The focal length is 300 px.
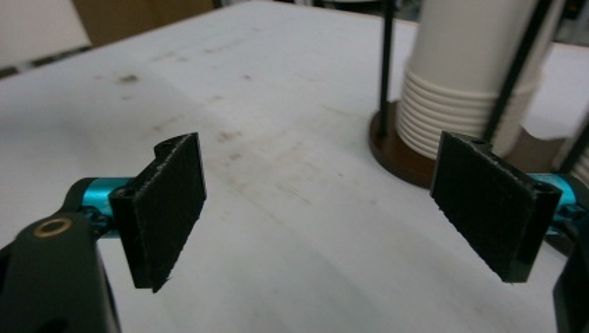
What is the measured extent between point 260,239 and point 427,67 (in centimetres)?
13.6

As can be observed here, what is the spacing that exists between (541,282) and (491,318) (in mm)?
33

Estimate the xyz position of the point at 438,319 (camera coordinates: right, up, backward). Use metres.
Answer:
(0.063, -0.068, -0.132)

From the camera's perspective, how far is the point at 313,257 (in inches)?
6.39

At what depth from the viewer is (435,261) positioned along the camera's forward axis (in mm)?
152

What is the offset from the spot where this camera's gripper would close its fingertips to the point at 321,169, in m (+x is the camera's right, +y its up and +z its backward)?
(0.011, 0.004, -0.102)

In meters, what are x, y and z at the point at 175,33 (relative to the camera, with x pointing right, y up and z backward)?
(-0.200, 0.224, -0.508)

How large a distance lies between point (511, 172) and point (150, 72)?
41.3 centimetres

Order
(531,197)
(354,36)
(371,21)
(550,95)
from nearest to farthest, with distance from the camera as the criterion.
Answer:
(531,197) < (550,95) < (354,36) < (371,21)

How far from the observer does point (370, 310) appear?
0.138 m

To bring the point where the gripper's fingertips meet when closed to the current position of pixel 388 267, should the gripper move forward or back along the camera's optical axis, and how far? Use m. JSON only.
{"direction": "forward", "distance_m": 0.041}

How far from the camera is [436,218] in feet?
0.565

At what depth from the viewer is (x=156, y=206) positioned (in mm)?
72

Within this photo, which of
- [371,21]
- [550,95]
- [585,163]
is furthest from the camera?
[371,21]

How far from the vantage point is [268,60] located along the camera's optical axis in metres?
0.379

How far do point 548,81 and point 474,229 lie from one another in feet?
0.891

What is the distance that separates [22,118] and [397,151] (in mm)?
390

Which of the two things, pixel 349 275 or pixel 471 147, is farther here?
pixel 349 275

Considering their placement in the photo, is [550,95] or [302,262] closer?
[302,262]

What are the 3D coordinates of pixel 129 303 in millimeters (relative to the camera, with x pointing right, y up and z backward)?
(-84, -70, -153)

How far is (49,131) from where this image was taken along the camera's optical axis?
0.301 m

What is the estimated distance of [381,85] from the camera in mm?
193

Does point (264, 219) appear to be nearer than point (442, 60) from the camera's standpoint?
No

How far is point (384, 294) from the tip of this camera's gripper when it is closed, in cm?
7.1

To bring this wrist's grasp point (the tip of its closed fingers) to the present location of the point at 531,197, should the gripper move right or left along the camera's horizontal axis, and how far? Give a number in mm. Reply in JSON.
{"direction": "right", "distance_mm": 44}

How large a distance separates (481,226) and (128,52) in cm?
52.5

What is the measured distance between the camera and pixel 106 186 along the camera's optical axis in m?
0.078
